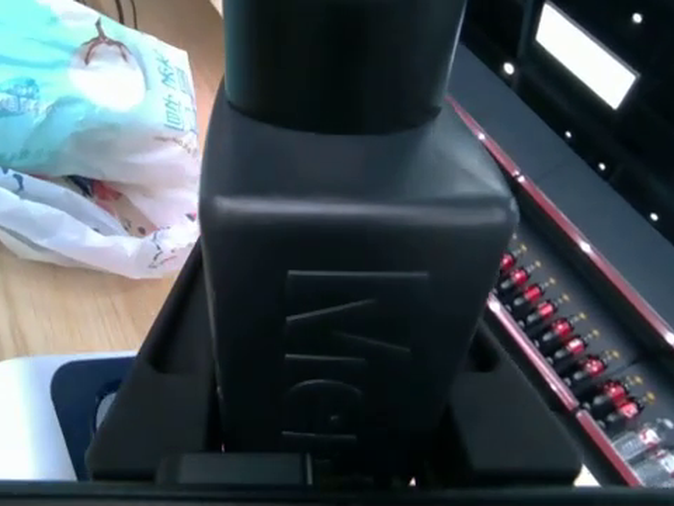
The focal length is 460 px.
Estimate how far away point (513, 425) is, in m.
0.072
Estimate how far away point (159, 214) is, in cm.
32.4
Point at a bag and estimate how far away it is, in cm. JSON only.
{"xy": [58, 231], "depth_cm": 21.2}
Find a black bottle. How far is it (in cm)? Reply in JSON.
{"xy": [361, 211], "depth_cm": 5.2}
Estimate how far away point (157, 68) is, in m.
0.277
